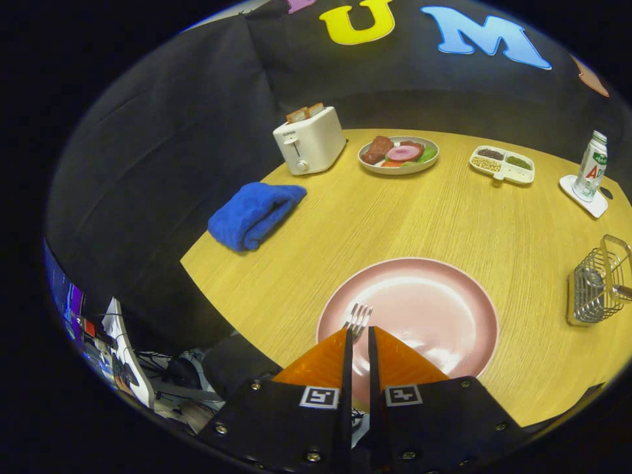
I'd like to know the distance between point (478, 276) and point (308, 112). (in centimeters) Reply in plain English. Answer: About 55.2 centimeters, straight-line.
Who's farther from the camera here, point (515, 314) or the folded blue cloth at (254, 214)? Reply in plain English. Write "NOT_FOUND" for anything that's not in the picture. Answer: The more distant is the folded blue cloth at (254, 214).
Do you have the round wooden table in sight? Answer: yes
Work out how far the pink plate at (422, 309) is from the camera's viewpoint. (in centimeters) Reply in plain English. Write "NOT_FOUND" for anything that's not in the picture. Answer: Depth: 21.2 centimeters.
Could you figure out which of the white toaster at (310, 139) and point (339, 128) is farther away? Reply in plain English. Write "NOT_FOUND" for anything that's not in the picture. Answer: It would be point (339, 128).
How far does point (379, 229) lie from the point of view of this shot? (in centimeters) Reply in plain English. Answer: It's roughly 33.9 centimeters from the lens.
